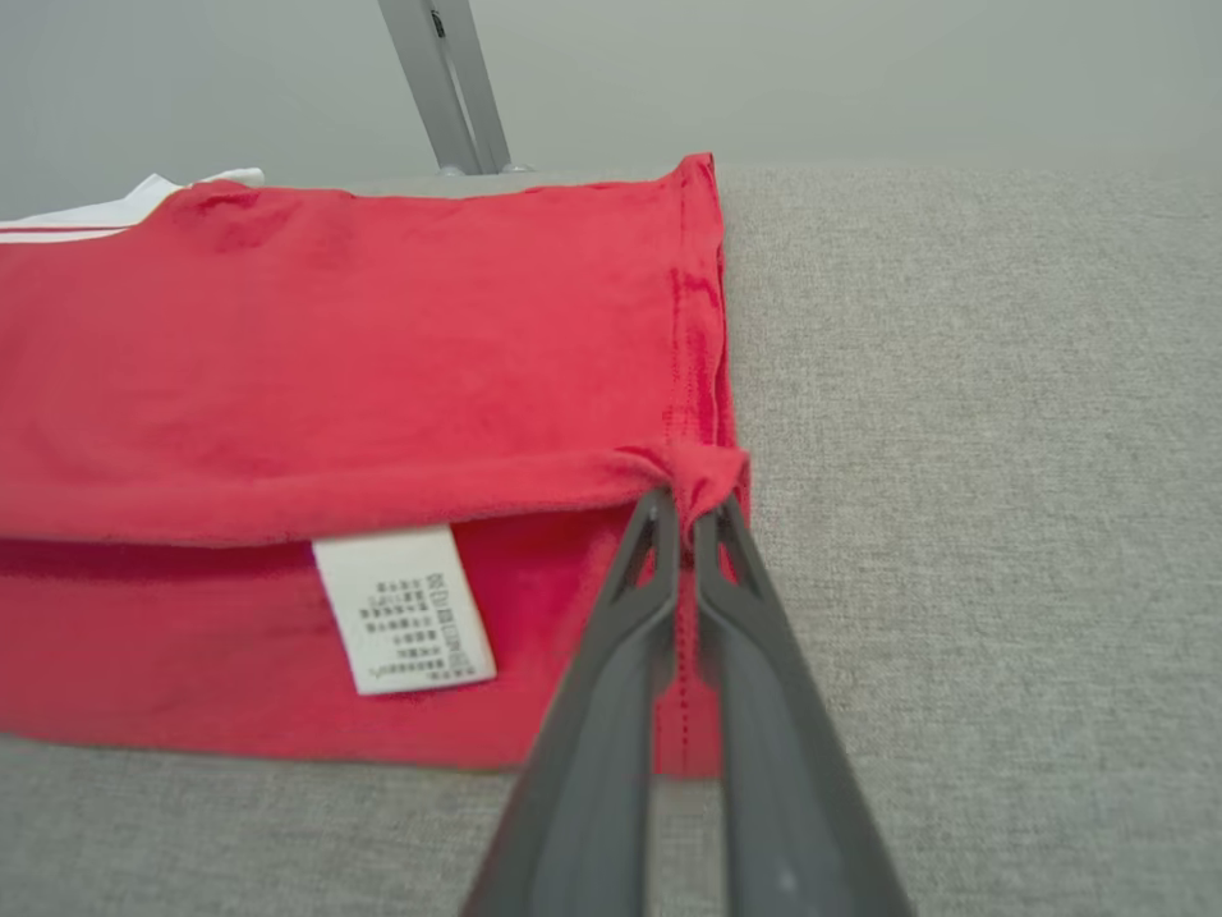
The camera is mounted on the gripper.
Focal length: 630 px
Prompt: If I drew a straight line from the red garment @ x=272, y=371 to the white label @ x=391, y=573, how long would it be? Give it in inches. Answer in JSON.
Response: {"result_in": 5.4}

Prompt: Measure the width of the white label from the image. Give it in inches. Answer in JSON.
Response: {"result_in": 1.0}

